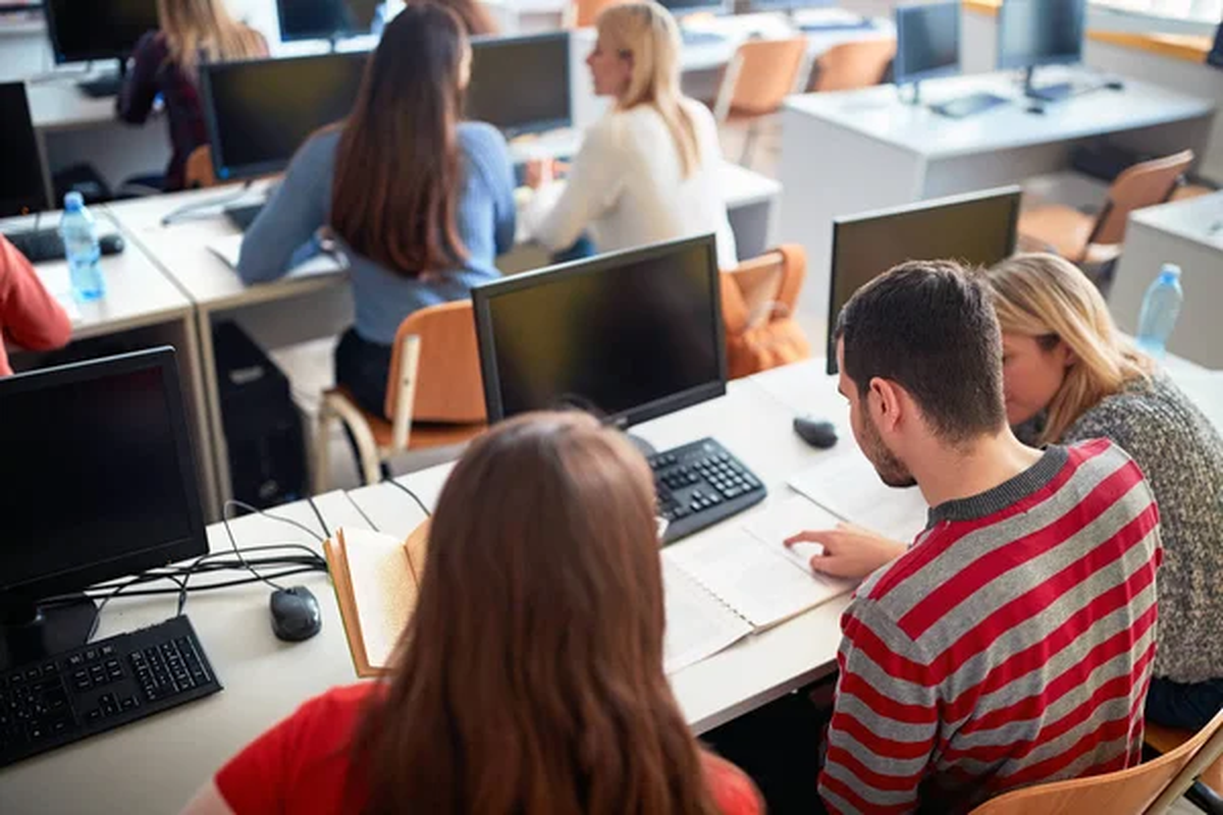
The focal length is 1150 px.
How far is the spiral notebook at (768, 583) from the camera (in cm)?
171.2
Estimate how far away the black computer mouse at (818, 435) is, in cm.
210.0
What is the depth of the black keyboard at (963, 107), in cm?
435.9
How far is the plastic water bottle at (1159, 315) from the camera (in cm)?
262.9
